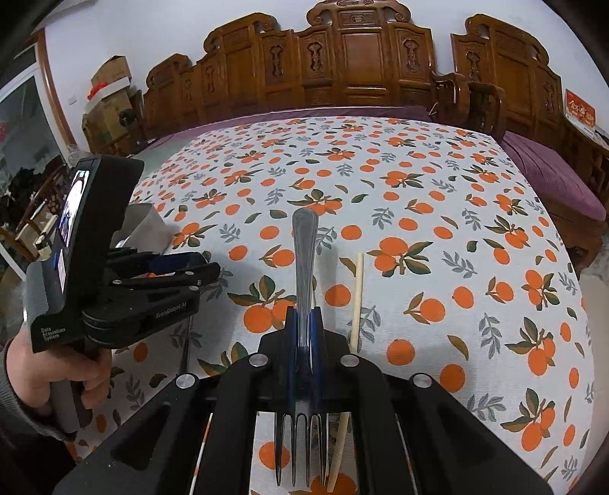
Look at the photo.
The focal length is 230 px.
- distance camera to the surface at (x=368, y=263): 0.204 meters
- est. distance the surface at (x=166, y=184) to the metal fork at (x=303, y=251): 0.426 meters
